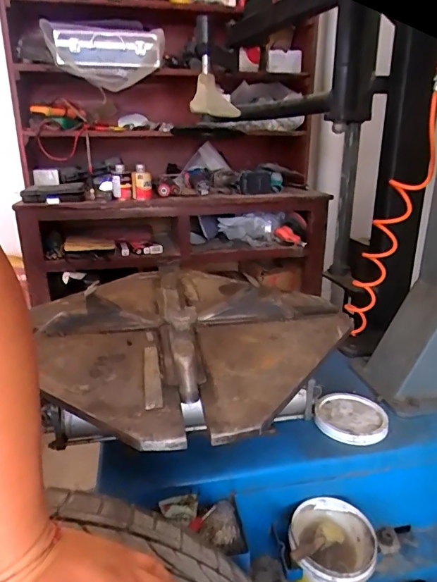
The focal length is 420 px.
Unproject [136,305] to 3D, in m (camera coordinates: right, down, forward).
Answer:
(-0.149, 0.026, 0.763)

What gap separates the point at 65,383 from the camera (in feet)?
1.712

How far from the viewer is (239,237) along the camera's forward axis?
5.275ft

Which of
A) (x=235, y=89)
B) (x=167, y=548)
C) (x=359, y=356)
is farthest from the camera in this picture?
(x=235, y=89)

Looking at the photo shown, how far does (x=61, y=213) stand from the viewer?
129.3 centimetres

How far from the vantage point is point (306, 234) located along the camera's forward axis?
158.7cm

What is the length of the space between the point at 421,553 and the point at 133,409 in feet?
1.907

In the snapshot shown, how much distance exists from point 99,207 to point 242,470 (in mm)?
961

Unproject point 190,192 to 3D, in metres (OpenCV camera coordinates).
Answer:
(-0.100, -0.357, 1.510)

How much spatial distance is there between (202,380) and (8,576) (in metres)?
0.284

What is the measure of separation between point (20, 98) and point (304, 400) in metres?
1.348

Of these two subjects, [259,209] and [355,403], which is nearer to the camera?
[355,403]

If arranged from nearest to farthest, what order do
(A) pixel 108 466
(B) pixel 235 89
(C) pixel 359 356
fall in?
(A) pixel 108 466, (C) pixel 359 356, (B) pixel 235 89

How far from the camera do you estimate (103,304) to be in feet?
2.245

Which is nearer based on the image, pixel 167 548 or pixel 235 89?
pixel 167 548

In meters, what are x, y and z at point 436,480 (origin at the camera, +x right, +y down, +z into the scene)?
(0.376, 0.326, 0.722)

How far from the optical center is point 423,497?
0.725 m

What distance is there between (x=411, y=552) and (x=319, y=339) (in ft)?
1.339

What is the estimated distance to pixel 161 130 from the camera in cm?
156.7

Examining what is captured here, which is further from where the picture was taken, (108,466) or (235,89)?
(235,89)

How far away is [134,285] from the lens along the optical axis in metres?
0.894

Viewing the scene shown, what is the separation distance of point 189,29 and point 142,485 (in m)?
1.423

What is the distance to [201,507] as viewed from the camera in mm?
626
